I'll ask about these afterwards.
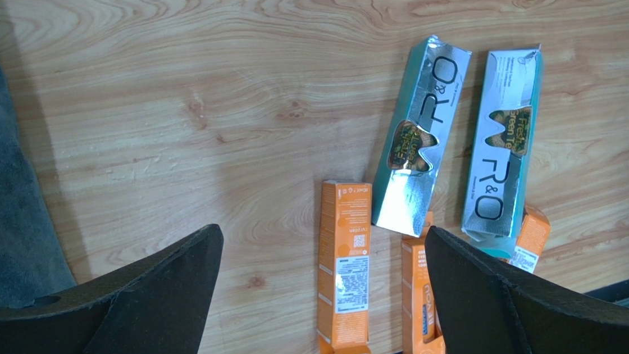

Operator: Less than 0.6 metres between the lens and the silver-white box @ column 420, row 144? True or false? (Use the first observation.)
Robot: true
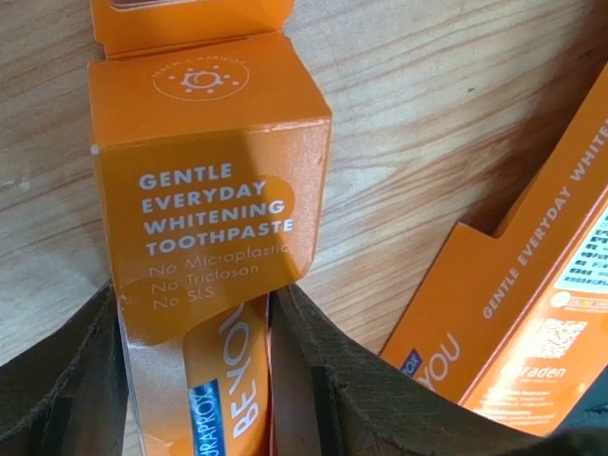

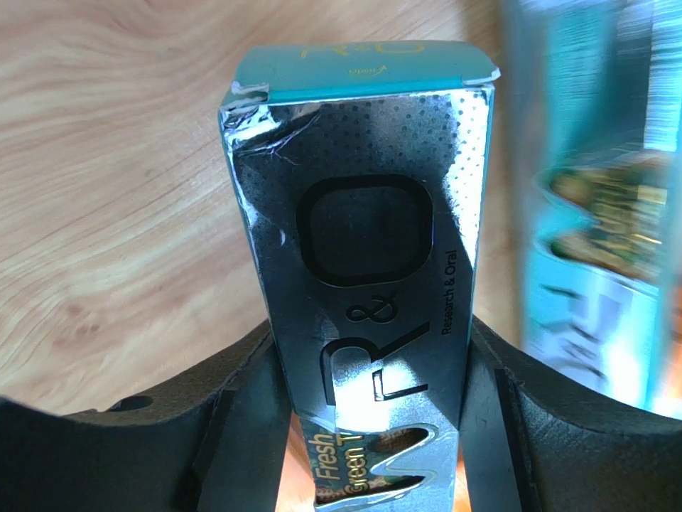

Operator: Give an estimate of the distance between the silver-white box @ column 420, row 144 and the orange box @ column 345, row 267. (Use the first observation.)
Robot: 0.14 metres
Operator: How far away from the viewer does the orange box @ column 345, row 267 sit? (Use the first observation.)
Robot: 0.34 metres
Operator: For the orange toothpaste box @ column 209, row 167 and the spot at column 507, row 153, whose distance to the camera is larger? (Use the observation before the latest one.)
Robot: the spot at column 507, row 153
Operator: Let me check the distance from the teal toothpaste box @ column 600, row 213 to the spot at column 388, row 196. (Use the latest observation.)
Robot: 0.11 metres
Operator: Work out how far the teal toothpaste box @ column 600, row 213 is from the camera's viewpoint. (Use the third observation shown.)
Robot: 0.15 metres
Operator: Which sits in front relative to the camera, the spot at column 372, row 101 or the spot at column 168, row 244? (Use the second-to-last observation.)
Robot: the spot at column 168, row 244
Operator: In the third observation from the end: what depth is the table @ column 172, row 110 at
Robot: 0.33 metres
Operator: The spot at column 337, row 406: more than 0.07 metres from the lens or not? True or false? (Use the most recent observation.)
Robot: true
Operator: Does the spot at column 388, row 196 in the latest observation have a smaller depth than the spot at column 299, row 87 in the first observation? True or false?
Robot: true
